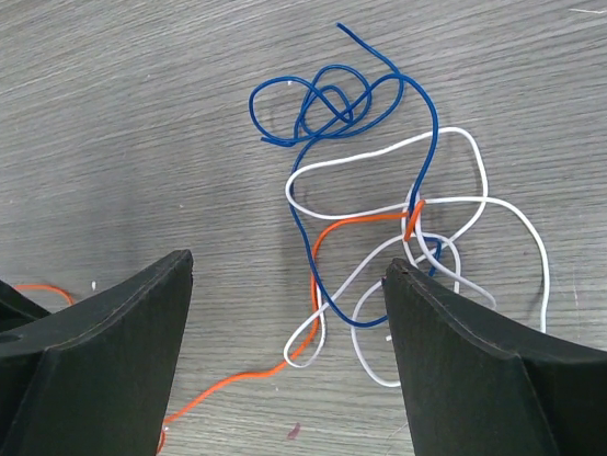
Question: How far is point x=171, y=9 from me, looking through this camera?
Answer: That's 24.5cm.

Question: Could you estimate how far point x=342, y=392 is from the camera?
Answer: 20.7cm from the camera.

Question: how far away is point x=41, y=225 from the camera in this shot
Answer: The depth is 28.2cm.

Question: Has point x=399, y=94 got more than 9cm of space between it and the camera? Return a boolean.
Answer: true

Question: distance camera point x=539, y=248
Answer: Maybe 17.7cm.

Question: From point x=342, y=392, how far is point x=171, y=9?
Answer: Close to 23.1cm.

